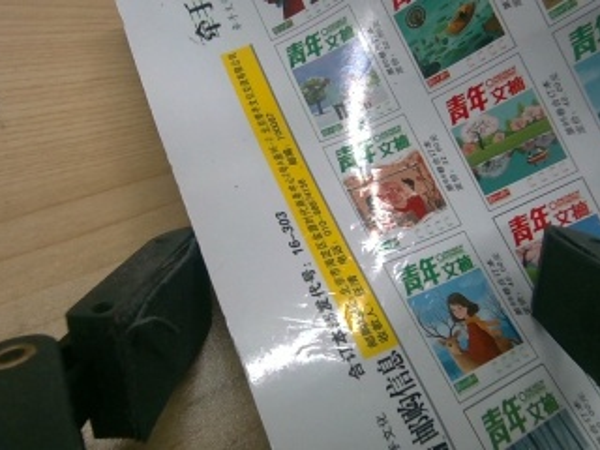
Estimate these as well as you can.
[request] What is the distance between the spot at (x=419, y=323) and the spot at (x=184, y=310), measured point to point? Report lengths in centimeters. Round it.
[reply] ~5 cm
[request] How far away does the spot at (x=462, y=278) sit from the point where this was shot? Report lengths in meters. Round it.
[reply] ~0.09 m
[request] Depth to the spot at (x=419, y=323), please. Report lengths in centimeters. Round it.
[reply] ~9 cm
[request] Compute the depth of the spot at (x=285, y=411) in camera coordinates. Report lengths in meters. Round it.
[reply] ~0.08 m
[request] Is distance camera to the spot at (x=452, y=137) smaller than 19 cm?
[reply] yes
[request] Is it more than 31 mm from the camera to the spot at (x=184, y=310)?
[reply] yes
